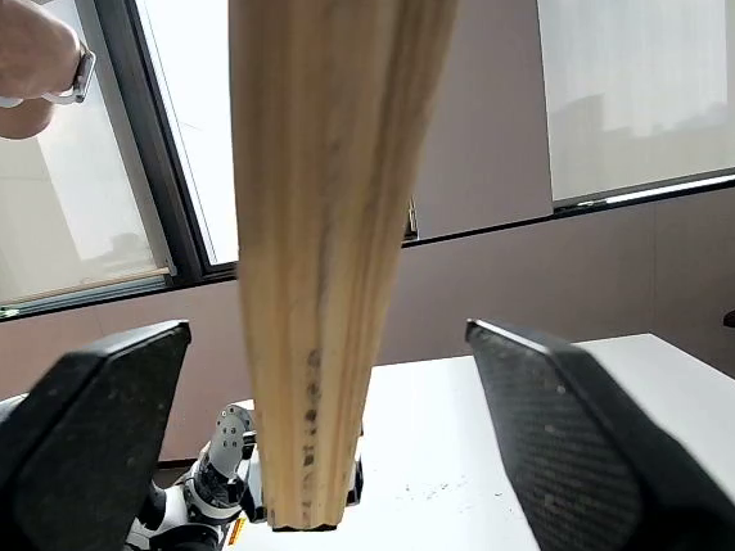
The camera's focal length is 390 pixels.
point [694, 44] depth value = 1403 millimetres
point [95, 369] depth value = 62 millimetres
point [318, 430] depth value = 113 millimetres
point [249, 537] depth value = 489 millimetres
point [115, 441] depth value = 63 millimetres
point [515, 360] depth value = 82 millimetres
